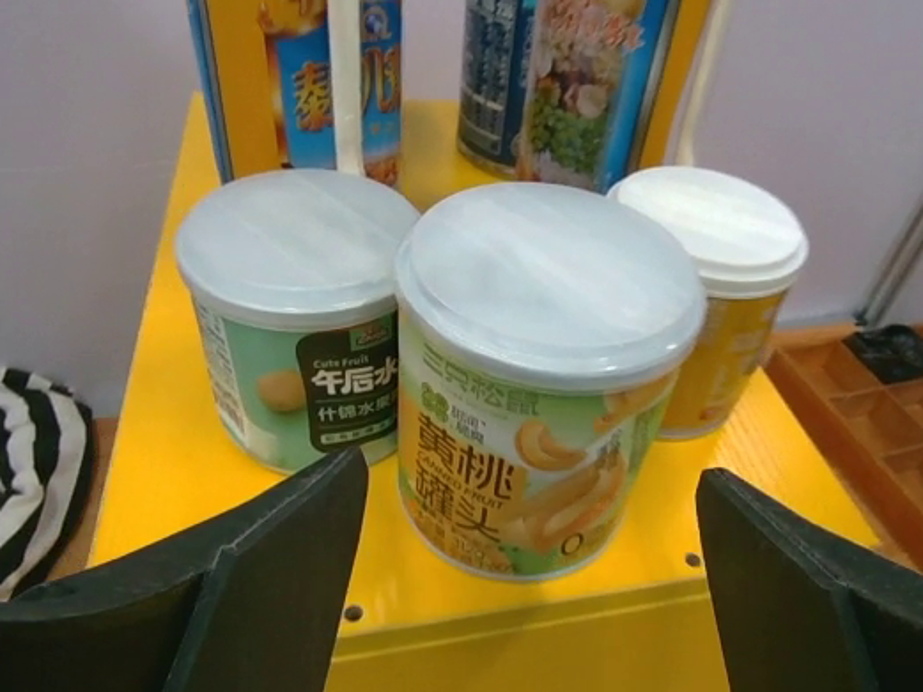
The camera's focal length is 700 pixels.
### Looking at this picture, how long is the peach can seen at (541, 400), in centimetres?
Somewhere around 10.9 centimetres.

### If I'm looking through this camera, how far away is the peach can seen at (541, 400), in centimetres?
14.7 centimetres from the camera.

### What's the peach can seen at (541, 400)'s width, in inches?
That'd be about 2.6 inches.

